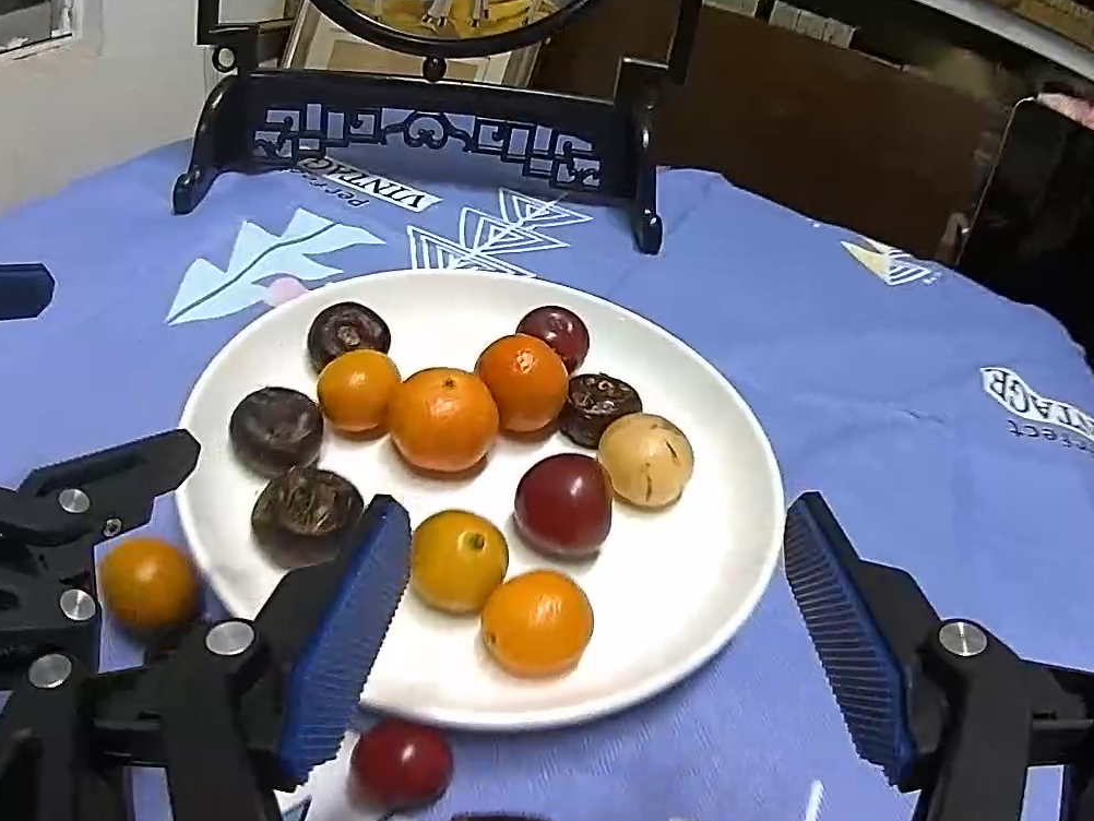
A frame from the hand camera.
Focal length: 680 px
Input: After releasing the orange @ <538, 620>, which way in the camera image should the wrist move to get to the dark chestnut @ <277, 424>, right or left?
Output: Left
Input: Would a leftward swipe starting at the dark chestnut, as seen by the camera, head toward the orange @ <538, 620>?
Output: No
